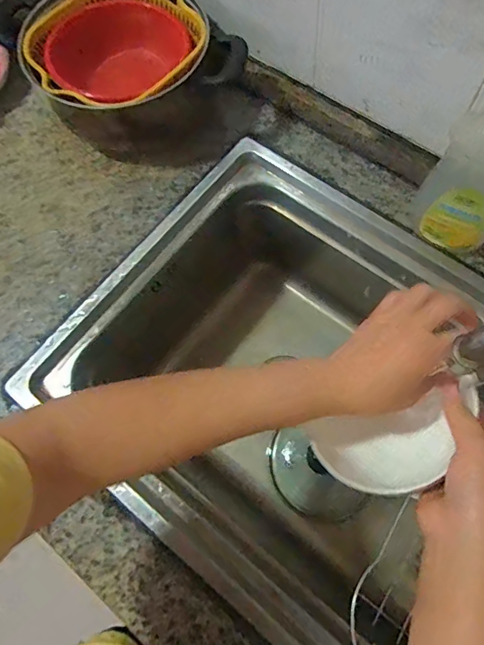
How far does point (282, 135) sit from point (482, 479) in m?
0.512

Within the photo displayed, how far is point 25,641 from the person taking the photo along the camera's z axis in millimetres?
886

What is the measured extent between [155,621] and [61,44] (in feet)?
2.265

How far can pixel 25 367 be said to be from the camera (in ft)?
1.851

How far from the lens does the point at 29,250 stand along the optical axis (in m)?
0.626

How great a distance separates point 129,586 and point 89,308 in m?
0.302

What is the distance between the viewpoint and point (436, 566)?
0.299 metres

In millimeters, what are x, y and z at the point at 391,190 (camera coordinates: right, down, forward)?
(205, -181, 588)

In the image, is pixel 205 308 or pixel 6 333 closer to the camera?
pixel 6 333

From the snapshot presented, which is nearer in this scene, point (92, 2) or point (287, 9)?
point (287, 9)

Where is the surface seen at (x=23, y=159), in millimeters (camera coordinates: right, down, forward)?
(-318, -241, 673)

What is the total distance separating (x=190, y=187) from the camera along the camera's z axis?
0.615m

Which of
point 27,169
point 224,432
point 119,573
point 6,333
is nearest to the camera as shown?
point 224,432

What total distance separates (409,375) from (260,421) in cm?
11.8

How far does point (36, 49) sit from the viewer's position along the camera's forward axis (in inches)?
22.49

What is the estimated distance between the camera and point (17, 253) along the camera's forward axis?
627 mm

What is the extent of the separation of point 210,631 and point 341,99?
2.035 feet

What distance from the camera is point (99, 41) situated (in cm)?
61.8

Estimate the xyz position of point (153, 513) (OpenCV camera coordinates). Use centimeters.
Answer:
(-8.8, 19.2, 49.4)

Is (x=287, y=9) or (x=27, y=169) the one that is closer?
(x=287, y=9)

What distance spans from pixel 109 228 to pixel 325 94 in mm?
345

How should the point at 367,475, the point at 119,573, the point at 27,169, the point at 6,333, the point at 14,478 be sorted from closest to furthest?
the point at 14,478
the point at 367,475
the point at 119,573
the point at 6,333
the point at 27,169

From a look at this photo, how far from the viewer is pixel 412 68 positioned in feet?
1.517
